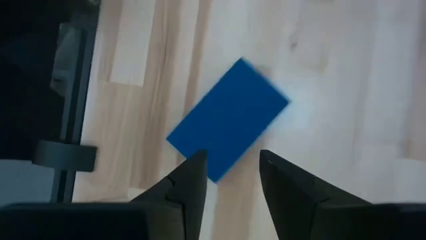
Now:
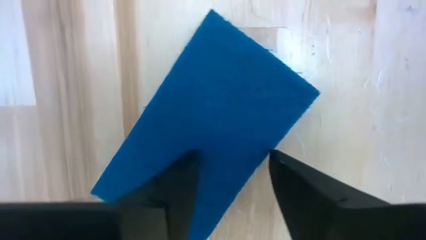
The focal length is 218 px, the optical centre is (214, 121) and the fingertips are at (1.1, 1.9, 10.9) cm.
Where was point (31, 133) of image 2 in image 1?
[136, 100]
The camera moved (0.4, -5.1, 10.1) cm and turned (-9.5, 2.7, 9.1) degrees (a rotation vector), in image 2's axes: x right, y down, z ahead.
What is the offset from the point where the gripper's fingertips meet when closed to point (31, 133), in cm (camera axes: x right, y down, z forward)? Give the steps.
Match in image 1: (136, 100)
Lens distortion: small
Without the rotation = (136, 100) rotated by (9.5, -2.7, -9.1) degrees = (117, 76)
Parallax in x = 117 - 31 = 86 px
Pixels from centre = 117 - 214 = -97 px
Depth = (focal length * move right - pixels from centre * move ahead) / parallax = (218 * 0.4 - (-97) * 10.1) / 86 = (87.2 - (-979.7)) / 86 = 1066.9 / 86 = 12.4 cm
Right of the camera = (x - centre x) * depth / focal length = (31 - 214) * 12.4 / 218 = -10.4 cm
Down from the camera = (y - centre y) * depth / focal length = (133 - 121) * 12.4 / 218 = 0.7 cm
Offset = (right, down, depth) - fingertips = (-10.4, 0.7, 12.4) - (1.1, 1.9, 10.9) = (-11.5, -1.2, 1.5) cm
Between the fingers? no
